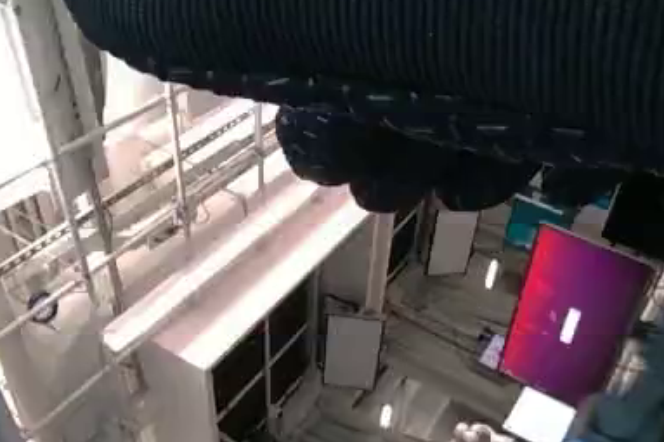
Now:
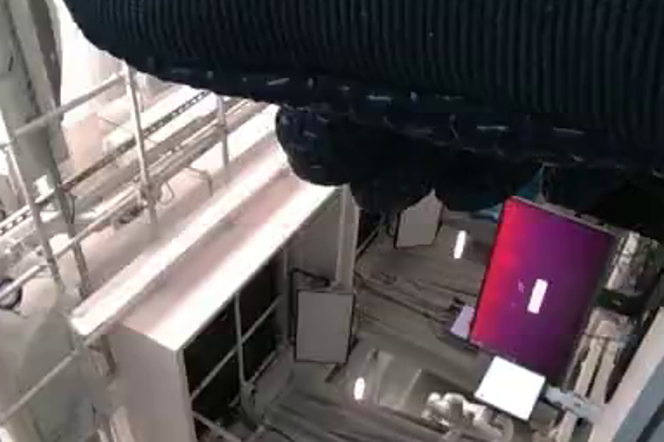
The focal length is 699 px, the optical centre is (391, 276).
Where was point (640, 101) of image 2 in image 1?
on the gripper
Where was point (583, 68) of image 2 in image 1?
on the gripper
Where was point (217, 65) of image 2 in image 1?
on the gripper
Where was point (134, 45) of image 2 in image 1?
on the gripper
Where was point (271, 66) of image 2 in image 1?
on the gripper
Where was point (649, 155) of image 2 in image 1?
on the gripper
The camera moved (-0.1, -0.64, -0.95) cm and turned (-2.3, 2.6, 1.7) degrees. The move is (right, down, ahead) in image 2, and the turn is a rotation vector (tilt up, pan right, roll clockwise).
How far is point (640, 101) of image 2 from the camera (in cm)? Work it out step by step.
Match in image 1: it moves with the camera, so can't triangulate
Estimated depth ≈ 6.2 cm
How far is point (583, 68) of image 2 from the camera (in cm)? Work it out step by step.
Match in image 1: it moves with the camera, so can't triangulate
Estimated depth ≈ 6.2 cm
